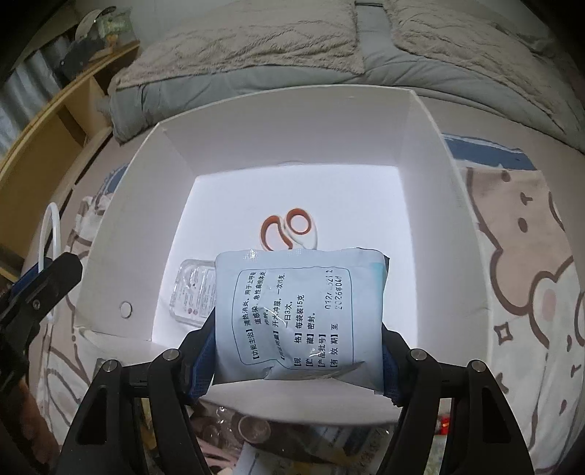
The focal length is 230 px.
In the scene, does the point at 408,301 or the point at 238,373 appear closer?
the point at 238,373

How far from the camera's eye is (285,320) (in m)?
0.084

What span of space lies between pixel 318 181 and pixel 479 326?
9.34 inches

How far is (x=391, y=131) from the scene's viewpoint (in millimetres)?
214

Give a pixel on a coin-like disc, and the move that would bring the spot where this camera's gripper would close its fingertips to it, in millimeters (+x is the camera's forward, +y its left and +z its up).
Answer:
(254, 429), offset (16, 35, -115)

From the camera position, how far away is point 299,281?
0.093m

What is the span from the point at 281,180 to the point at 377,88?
0.544 ft

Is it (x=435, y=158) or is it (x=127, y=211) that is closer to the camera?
(x=435, y=158)

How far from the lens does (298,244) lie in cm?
23.6

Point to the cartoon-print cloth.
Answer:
(523,256)

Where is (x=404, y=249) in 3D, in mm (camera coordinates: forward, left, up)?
(219, -116, 2)

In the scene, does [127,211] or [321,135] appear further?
[321,135]

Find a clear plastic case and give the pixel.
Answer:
(194, 292)

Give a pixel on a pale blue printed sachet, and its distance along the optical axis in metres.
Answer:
(300,314), 0.084 metres

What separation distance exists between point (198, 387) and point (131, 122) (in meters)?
0.710

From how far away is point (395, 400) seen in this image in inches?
2.42

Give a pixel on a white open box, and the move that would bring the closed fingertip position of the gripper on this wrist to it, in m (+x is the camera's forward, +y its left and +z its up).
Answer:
[285,110], offset (0.081, 0.011, 0.189)

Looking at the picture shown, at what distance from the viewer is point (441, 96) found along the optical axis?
1.233 feet

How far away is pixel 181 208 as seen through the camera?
294 millimetres

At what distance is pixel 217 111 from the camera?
0.694ft

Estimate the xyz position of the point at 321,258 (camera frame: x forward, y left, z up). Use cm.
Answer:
(10.1, -1.2, -0.3)

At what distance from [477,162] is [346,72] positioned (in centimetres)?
34.4
